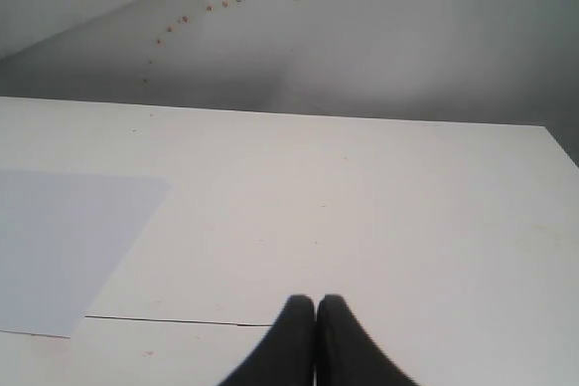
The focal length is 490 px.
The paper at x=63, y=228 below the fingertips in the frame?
no

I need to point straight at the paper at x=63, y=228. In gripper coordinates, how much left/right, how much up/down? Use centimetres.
left: 21.5 cm and down: 8.7 cm

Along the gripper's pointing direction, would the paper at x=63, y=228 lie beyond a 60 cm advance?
no

